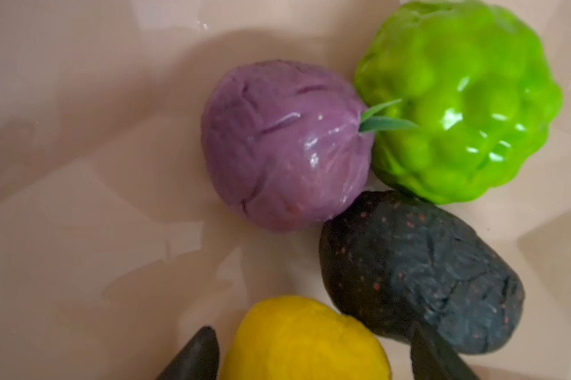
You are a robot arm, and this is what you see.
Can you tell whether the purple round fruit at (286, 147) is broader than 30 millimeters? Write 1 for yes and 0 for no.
1

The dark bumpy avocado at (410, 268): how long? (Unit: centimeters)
7.9 centimeters

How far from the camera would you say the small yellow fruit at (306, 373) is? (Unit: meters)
0.074 meters

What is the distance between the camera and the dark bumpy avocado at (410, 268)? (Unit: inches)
3.8 inches

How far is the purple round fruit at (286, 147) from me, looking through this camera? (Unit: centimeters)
8.0 centimeters

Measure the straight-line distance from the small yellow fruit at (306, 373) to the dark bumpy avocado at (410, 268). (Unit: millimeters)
45 millimeters

